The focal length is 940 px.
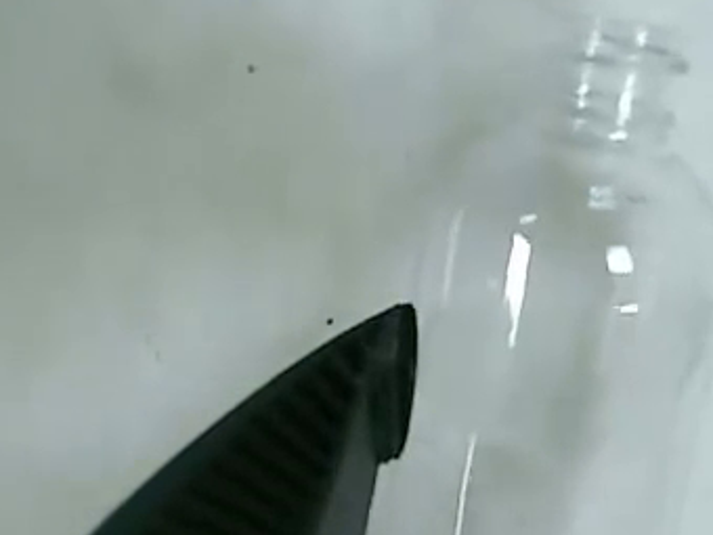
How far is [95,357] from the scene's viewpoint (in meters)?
0.159

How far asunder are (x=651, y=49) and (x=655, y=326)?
0.151ft

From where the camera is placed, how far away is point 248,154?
14.8 centimetres

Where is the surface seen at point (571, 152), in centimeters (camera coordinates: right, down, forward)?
(3.4, -1.8, 14.6)

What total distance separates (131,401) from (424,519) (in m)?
0.053

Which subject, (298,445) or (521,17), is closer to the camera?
(298,445)

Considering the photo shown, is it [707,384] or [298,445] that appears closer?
[298,445]

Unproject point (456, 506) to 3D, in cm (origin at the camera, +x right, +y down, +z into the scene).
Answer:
(1.7, 4.2, 16.5)

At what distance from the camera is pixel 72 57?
0.145m

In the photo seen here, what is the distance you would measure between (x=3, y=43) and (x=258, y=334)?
5.7 cm

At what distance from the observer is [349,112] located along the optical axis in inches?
5.74

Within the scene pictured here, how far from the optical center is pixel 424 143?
5.78 inches

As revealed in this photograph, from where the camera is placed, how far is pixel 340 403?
0.116 metres

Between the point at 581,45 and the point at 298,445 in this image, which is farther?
the point at 581,45

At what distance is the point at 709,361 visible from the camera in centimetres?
15.6

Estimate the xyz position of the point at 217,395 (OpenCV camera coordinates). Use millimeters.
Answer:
(-22, 21, 160)

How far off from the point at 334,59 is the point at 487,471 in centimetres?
7.4

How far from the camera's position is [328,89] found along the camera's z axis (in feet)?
0.476

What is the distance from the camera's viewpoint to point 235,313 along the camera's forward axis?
0.156 m

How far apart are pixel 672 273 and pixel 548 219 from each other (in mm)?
23
